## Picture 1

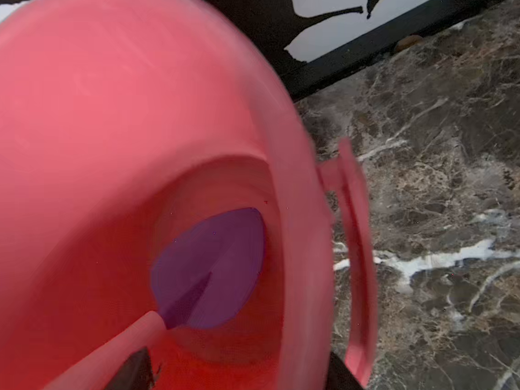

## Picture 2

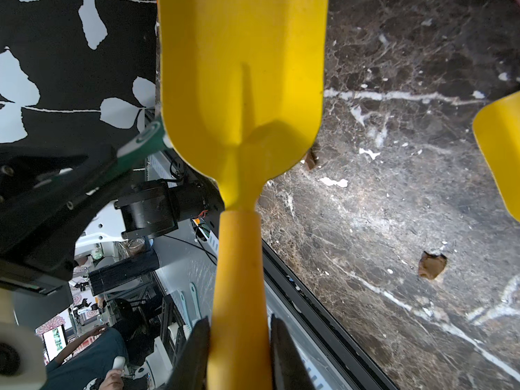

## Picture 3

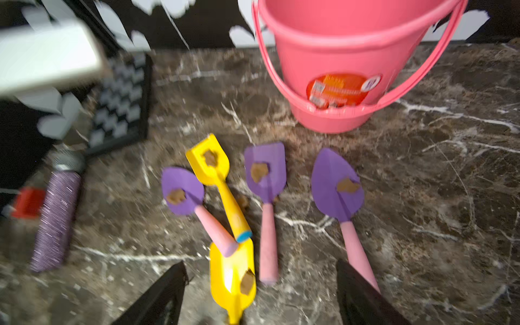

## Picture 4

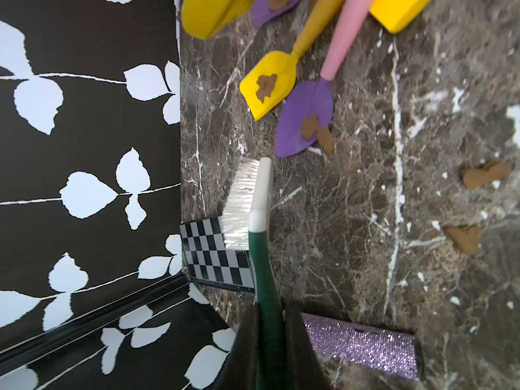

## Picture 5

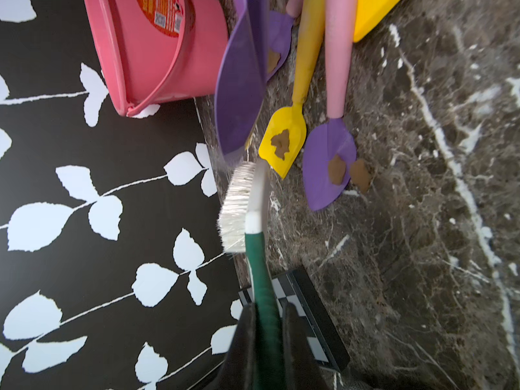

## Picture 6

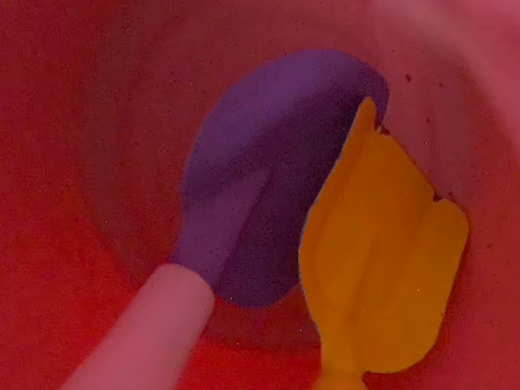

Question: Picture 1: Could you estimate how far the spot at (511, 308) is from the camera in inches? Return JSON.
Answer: {"answer_in": 8.2}

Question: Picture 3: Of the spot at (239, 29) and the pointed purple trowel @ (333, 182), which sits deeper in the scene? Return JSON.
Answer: {"answer": "spot at (239, 29)"}

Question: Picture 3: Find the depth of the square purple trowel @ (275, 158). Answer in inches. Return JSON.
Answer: {"answer_in": 12.4}

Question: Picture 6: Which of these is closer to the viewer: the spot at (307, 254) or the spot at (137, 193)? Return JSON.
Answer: {"answer": "spot at (307, 254)"}

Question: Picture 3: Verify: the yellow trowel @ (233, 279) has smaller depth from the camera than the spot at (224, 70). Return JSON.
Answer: {"answer": true}

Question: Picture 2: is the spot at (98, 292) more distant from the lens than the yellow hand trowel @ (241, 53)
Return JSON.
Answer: {"answer": true}

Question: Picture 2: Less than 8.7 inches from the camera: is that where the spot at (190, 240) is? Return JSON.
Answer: {"answer": false}

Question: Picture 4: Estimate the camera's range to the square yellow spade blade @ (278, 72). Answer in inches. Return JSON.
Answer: {"answer_in": 11.8}

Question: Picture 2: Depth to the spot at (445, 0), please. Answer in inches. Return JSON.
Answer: {"answer_in": 6.9}

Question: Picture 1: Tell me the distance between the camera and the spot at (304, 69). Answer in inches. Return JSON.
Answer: {"answer_in": 11.7}

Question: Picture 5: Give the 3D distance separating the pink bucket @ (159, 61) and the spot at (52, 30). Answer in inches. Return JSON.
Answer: {"answer_in": 12.8}

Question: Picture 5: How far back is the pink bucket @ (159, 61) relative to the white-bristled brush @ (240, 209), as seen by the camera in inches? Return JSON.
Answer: {"answer_in": 6.8}

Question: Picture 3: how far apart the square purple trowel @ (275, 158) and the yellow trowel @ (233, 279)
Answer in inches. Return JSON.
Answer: {"answer_in": 7.3}

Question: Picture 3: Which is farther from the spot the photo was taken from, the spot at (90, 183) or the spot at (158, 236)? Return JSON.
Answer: {"answer": "spot at (90, 183)"}

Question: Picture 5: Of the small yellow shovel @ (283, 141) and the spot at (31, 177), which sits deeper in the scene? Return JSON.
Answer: {"answer": "spot at (31, 177)"}

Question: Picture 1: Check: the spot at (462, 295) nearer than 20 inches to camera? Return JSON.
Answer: {"answer": true}

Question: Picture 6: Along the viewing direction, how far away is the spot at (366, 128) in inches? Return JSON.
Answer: {"answer_in": 6.1}

